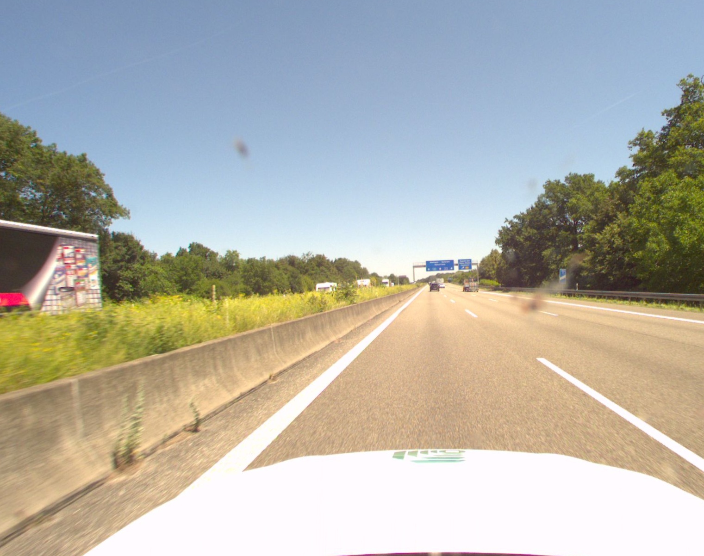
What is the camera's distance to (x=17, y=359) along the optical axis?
4.03 m

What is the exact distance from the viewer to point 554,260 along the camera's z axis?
59.4m

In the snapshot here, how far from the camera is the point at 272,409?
5814 millimetres

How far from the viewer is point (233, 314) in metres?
8.69

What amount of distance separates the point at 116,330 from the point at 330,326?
8.04 metres

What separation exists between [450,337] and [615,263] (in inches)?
1489

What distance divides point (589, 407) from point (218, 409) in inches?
178

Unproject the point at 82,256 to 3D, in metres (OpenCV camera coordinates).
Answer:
(-9.32, -0.74, 17.75)

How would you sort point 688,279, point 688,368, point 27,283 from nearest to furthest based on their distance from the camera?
point 688,368 → point 27,283 → point 688,279

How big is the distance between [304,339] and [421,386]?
419 centimetres

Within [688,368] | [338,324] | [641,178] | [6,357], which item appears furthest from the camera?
[641,178]

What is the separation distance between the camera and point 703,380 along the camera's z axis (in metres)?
6.02

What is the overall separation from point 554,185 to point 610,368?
220 ft

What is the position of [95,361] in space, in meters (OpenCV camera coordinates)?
(-2.34, 0.77, 4.67)

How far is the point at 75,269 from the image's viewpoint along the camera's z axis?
17.4 meters

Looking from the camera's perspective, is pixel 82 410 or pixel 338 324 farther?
pixel 338 324

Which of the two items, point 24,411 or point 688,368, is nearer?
point 24,411

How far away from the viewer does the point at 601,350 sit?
356 inches

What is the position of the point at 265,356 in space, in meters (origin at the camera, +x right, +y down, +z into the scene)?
(-1.37, 1.32, 7.95)

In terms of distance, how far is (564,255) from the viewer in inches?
2314

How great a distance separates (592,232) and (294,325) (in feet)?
172

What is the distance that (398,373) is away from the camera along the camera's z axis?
7628mm

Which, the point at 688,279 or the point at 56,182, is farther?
the point at 56,182
